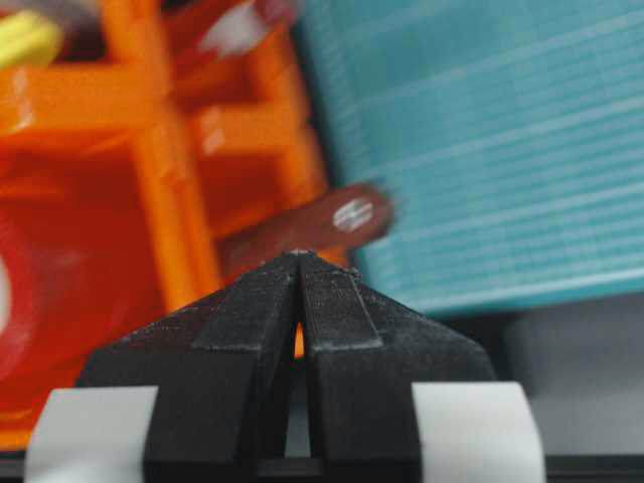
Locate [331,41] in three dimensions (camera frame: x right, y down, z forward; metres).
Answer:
(0.016, -0.143, 0.469)

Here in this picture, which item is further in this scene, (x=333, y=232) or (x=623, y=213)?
(x=623, y=213)

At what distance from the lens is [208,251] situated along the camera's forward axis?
0.221 metres

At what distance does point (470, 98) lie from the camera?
42.2 centimetres

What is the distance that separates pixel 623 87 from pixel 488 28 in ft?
0.302

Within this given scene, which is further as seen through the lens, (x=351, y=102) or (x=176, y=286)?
(x=351, y=102)

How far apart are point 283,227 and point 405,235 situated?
0.175 m

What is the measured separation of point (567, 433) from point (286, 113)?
26.9 cm

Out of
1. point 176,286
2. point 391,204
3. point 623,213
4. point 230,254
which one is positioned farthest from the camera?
point 623,213

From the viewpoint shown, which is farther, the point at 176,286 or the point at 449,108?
the point at 449,108

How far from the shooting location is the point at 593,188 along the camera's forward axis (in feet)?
1.277

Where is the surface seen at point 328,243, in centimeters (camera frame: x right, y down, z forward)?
(0.8, 0.2, 26.7)

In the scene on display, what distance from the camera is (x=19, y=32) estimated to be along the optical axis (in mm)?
226

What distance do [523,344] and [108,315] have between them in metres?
0.284

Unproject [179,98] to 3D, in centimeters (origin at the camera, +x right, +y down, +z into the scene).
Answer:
(-7.4, -7.9, 36.4)

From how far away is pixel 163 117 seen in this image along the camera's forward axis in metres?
0.216

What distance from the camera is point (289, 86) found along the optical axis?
0.995 feet

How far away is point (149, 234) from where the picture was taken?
9.46 inches

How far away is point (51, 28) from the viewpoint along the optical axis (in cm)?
22.8

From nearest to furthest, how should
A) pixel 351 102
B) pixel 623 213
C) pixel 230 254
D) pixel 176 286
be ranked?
pixel 176 286 → pixel 230 254 → pixel 623 213 → pixel 351 102

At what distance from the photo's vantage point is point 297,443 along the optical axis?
482mm

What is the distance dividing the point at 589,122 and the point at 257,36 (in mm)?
218

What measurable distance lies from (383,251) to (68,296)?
0.275 metres
